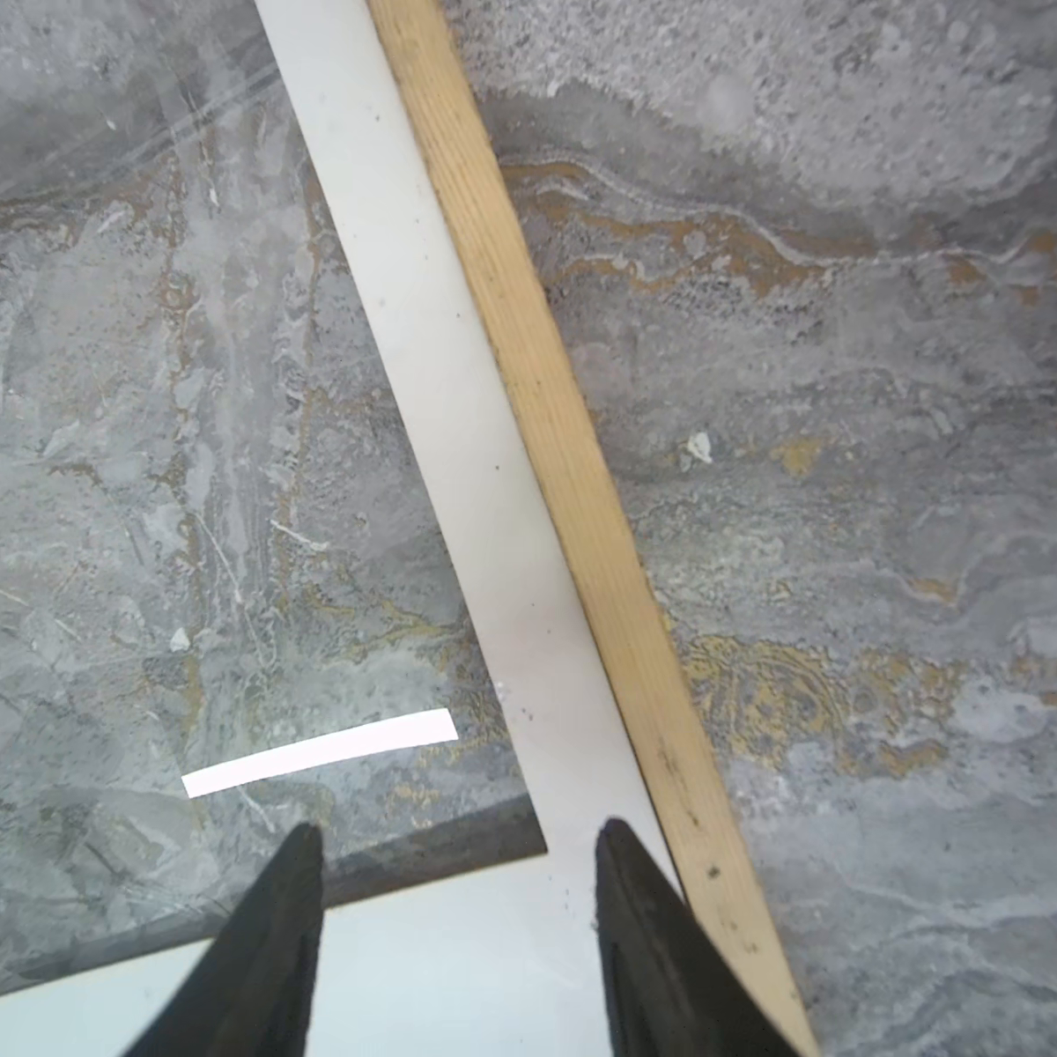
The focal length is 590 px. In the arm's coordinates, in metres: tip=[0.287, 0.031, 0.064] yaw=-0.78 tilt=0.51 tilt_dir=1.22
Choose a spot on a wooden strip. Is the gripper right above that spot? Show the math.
Wooden strip: pixel (654, 698)
Where the gripper would land: (498, 734)
Offset right in the image ≈ 0.034 m
Offset up in the image ≈ 0.015 m
Image right, in the arm's axes = (cos(yaw), sin(yaw)) = (cos(-0.78), sin(-0.78)) = (0.711, -0.703)
Image up, in the arm's axes = (-sin(yaw), cos(yaw)) = (0.703, 0.711)
Move = offset right × image right + offset up × image up = 0.034 × (0.711, -0.703) + 0.015 × (0.703, 0.711) = (0.035, -0.013) m
Goal = tip + move = (0.287, 0.031) + (0.035, -0.013) = (0.322, 0.018) m
Length of the move = √(0.035² + (-0.013)²) = 0.037 m
Lined up (within 0.02 m)? 0.037 ≥ 0.02, so no
